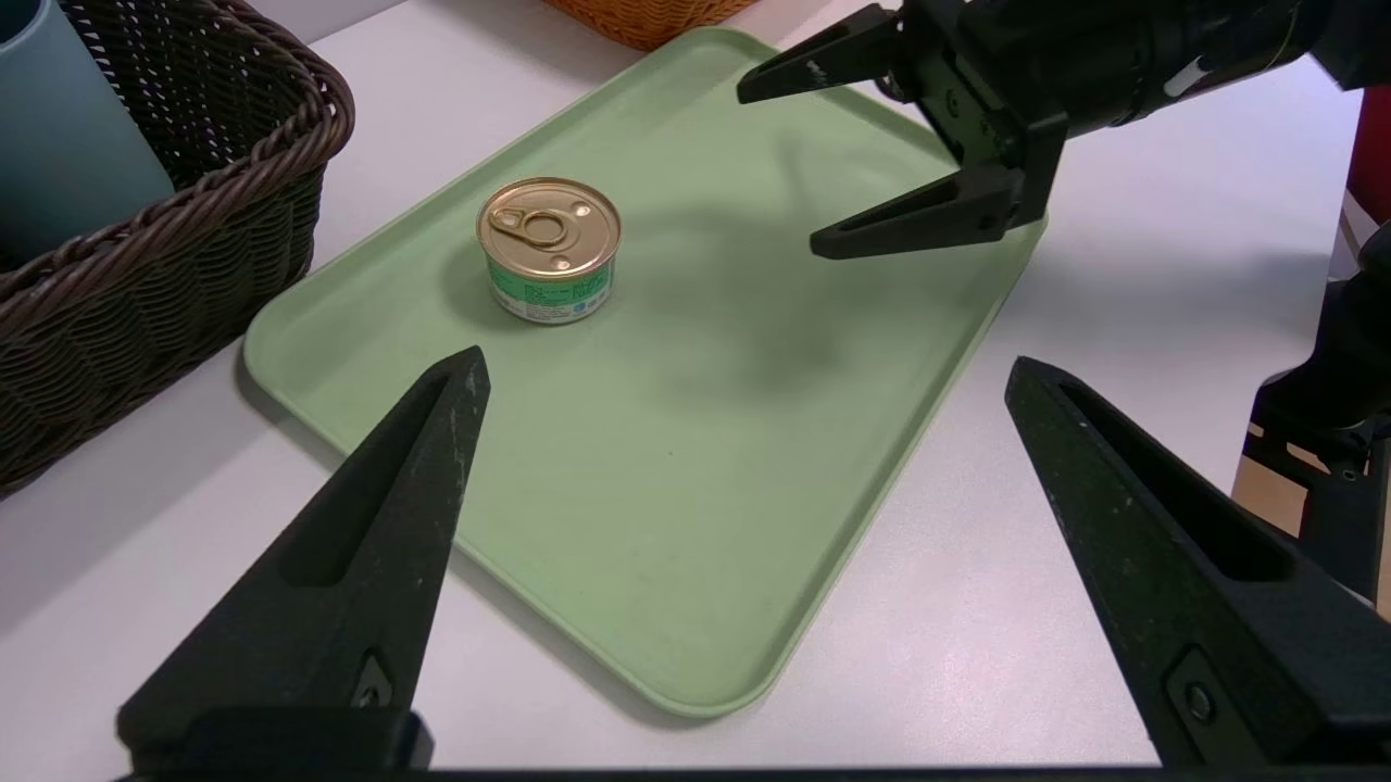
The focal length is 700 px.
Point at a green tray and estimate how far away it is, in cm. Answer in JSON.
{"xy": [707, 416], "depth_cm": 32.3}
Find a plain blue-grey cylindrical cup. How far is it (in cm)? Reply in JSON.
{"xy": [84, 175], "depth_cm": 26.5}
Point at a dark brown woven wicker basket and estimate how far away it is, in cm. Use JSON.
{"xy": [133, 302], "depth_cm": 24.2}
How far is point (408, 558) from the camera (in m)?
0.09
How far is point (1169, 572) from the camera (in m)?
0.08
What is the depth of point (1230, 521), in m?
0.08
